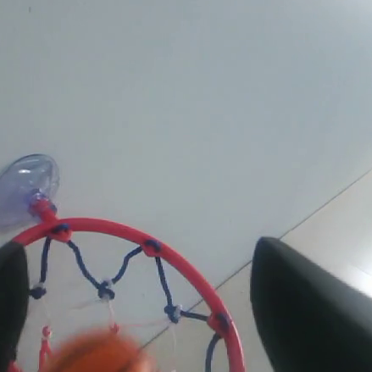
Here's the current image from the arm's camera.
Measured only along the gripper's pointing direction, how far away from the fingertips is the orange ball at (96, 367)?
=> About 0.7in
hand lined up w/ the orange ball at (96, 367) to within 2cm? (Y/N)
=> N
